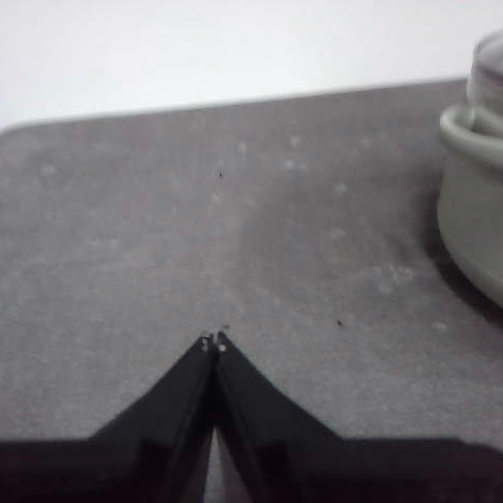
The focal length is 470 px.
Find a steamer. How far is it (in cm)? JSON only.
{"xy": [494, 224], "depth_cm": 26.1}
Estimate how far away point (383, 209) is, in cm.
41.7
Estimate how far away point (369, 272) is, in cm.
34.4
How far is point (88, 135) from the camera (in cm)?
68.1
